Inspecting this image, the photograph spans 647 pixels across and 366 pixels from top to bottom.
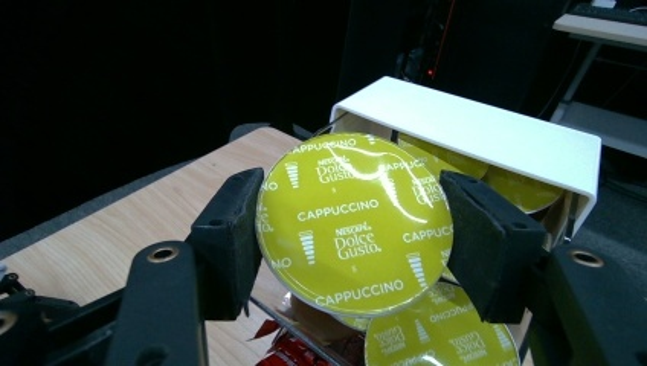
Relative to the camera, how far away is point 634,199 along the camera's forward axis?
5.117 ft

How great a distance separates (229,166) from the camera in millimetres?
547

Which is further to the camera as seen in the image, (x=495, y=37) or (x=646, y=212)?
(x=646, y=212)

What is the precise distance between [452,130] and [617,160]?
214.3cm

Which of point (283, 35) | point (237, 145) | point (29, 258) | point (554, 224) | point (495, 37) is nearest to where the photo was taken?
point (554, 224)

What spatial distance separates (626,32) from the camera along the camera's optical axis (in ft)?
3.337

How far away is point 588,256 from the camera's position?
6.6 cm

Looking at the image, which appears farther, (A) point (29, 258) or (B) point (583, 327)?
(A) point (29, 258)

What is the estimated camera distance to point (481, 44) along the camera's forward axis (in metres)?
1.427

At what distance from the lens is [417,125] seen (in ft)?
0.597

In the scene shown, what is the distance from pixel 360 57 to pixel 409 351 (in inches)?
45.59

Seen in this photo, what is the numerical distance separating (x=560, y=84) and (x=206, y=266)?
1.946 metres

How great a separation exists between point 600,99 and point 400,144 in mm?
1889

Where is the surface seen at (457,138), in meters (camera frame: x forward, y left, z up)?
(0.173, -0.070, 0.023)

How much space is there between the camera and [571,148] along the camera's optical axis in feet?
0.553

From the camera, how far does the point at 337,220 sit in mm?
86

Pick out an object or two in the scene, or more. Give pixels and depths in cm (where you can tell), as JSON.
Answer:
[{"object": "box", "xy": [489, 130], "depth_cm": 18.0}, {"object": "yellow-lidded cappuccino capsule", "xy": [353, 223]}]

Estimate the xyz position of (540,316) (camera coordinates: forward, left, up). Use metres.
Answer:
(0.067, -0.045, -0.027)
